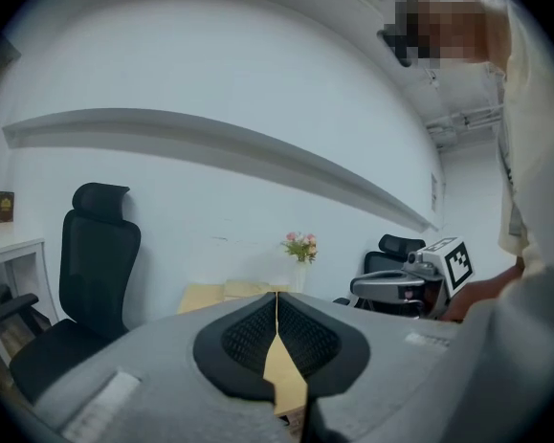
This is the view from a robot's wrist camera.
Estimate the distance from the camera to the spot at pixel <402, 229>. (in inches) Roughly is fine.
54
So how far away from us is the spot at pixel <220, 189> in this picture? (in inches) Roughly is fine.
27
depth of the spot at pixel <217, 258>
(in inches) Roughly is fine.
28
